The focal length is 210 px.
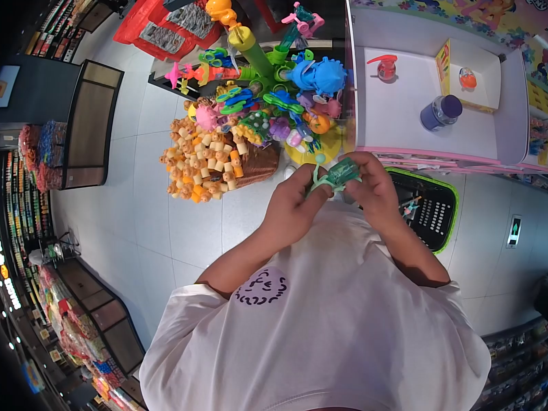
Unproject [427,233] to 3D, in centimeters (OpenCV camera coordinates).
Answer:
(85.9, 16.5, 95.2)

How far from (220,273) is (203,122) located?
0.918ft

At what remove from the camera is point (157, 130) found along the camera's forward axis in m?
1.69

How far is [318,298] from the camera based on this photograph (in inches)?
9.18

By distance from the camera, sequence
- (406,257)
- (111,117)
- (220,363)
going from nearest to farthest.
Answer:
(220,363), (406,257), (111,117)

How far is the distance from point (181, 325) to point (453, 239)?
1619 millimetres

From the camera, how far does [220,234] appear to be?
5.303 ft

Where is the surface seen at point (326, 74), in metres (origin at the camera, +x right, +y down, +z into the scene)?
(0.070, -0.186, 0.252)

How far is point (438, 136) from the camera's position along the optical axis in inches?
14.61

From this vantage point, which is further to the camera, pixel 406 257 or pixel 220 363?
pixel 406 257

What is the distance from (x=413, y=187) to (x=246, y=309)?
129.3 centimetres

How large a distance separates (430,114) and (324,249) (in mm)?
361

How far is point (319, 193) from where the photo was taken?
274 millimetres

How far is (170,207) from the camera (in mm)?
1714

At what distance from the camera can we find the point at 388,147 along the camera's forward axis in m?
0.42

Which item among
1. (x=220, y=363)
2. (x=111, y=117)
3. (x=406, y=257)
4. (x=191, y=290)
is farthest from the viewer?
(x=111, y=117)

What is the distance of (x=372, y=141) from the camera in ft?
1.40

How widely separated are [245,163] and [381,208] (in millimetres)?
669

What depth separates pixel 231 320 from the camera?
21.1 centimetres

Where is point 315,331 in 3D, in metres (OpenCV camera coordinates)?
(0.040, 0.135, 0.193)

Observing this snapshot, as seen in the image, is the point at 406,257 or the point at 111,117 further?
the point at 111,117

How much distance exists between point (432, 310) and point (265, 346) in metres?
0.21
